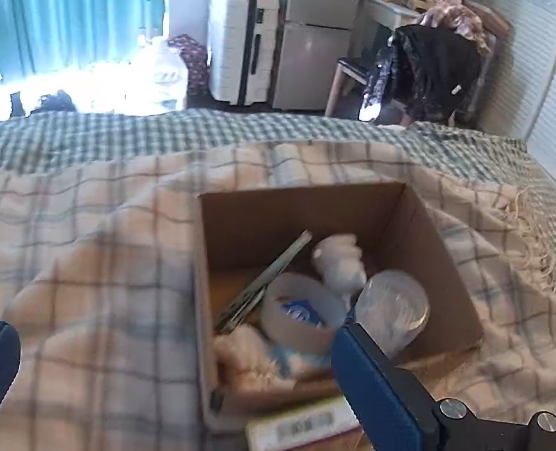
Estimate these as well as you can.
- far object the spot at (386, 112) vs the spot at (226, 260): the spot at (386, 112)
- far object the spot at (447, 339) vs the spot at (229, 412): the spot at (447, 339)
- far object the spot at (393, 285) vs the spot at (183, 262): the spot at (183, 262)
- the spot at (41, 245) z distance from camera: 0.356 m
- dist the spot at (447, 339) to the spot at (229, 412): 0.198 m
